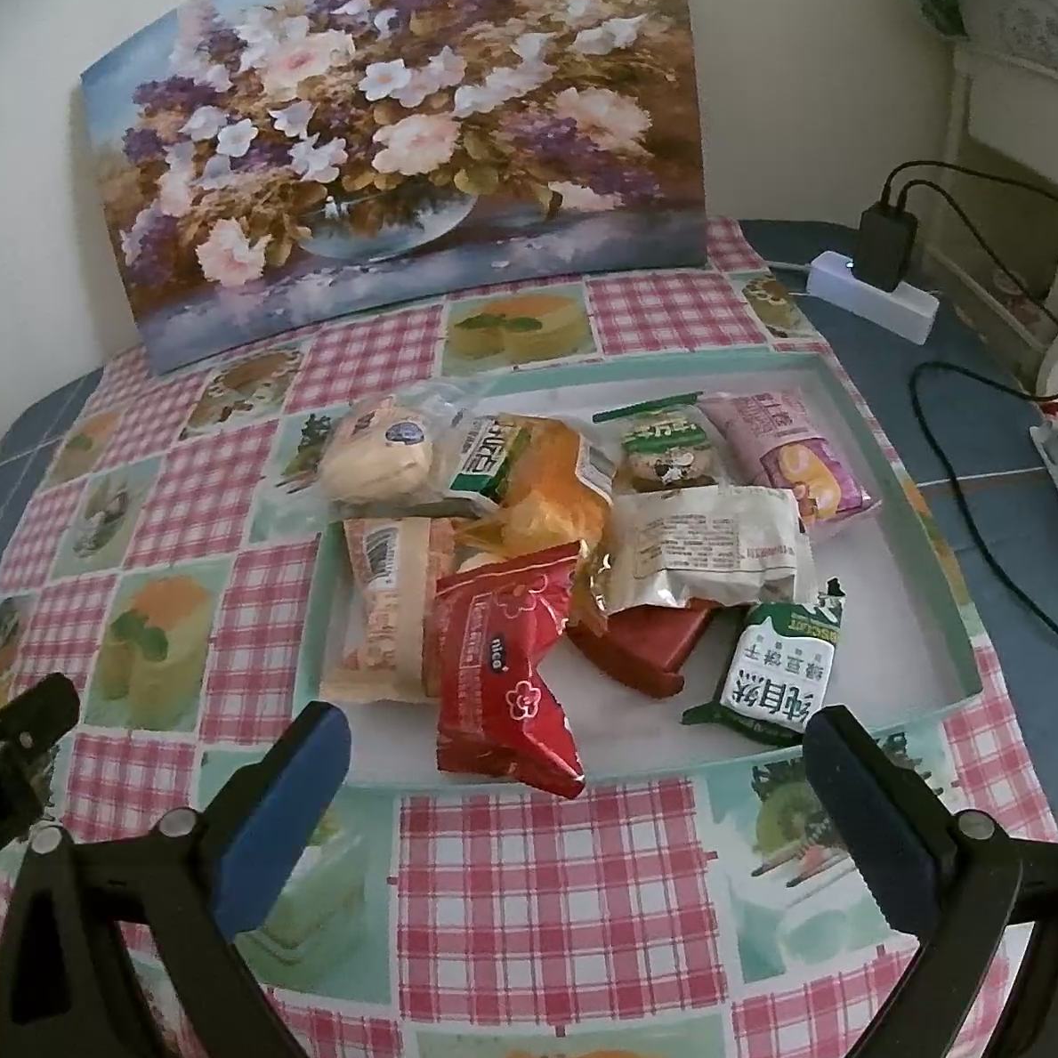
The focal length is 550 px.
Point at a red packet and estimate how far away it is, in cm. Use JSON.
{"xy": [499, 675], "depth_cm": 17.3}
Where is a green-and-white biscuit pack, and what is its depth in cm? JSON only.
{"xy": [777, 675], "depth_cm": 20.0}
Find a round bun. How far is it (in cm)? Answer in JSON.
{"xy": [379, 457], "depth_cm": 23.3}
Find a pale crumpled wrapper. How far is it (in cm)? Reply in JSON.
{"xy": [706, 546], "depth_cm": 21.3}
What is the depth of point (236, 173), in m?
0.34
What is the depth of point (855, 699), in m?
0.21
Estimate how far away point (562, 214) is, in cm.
40.8
